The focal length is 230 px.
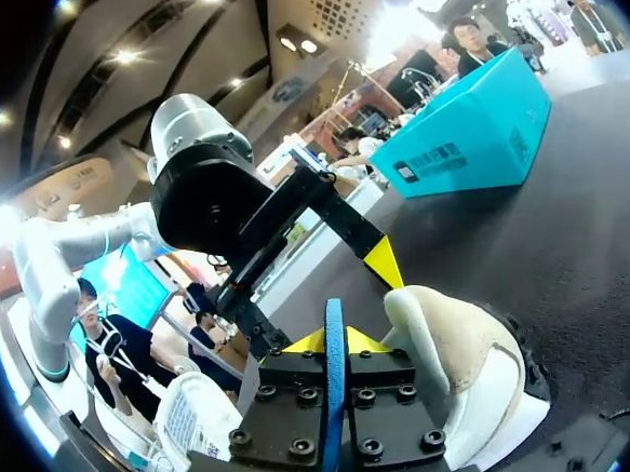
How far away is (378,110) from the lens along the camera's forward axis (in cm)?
545.0

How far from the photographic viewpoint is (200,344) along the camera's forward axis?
1.221 meters

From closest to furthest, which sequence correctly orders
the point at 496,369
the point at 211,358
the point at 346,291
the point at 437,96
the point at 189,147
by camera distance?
the point at 496,369
the point at 189,147
the point at 346,291
the point at 437,96
the point at 211,358

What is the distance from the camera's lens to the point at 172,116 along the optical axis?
208 mm

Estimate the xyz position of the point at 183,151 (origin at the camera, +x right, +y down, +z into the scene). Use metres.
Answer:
(-0.082, -0.052, 0.117)

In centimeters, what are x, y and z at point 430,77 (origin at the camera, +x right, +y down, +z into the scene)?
(277.4, -409.3, 416.3)

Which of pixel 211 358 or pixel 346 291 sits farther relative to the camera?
pixel 211 358

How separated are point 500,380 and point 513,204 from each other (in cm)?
24.9

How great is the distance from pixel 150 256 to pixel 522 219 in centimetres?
76.9

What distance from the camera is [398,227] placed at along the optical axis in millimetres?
457

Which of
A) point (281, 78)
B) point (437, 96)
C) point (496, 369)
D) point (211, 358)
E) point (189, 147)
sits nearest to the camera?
point (496, 369)

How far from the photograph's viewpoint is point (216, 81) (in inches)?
181.53

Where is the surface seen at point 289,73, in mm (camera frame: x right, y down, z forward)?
(-876, -4706, 5376)

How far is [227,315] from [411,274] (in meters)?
0.242

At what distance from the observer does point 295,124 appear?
19.783 feet

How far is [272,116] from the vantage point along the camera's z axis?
5859 mm

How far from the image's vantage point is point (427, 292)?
7.8 centimetres

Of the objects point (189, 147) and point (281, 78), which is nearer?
point (189, 147)

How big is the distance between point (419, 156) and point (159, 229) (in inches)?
15.57

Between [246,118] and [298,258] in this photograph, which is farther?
[246,118]

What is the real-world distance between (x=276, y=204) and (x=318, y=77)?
6.830m

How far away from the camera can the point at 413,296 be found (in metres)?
0.079

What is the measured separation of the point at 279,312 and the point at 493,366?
2.372 feet
